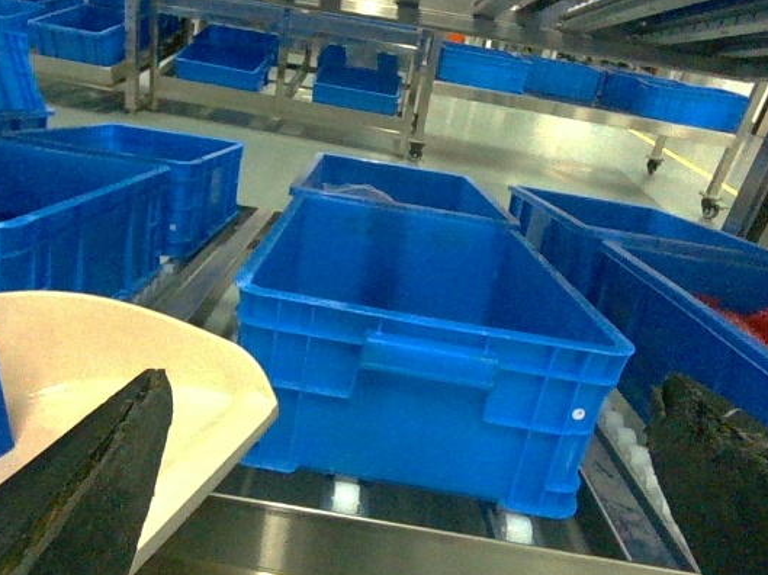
Along the line the hand is pointing, how far ahead of the fingertips does the tray at (111,369) lie? No need to be exact.
Answer: 184 millimetres in the pointing direction.
Is the tray at (111,369) sitting left or right of the fingertips?
Answer: My answer: left.
